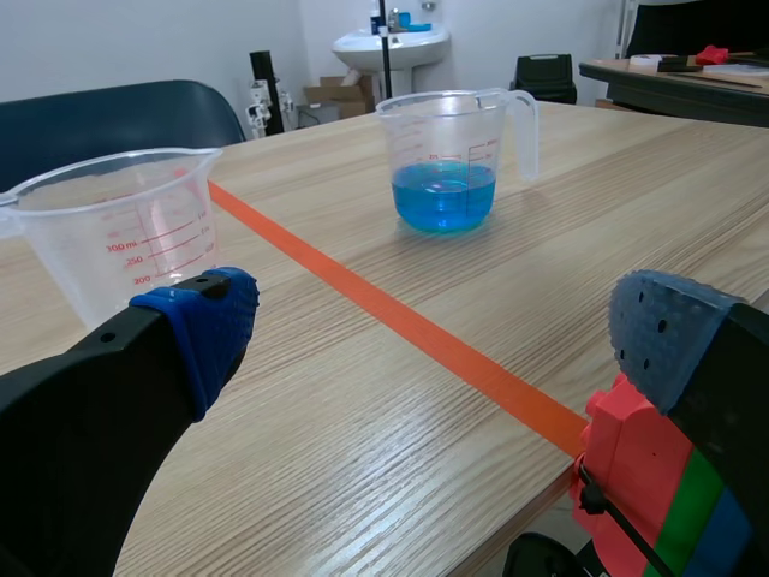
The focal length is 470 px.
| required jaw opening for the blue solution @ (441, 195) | 2.0 in |
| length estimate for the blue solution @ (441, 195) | 2.9 in |
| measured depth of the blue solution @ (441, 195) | 13.0 in |
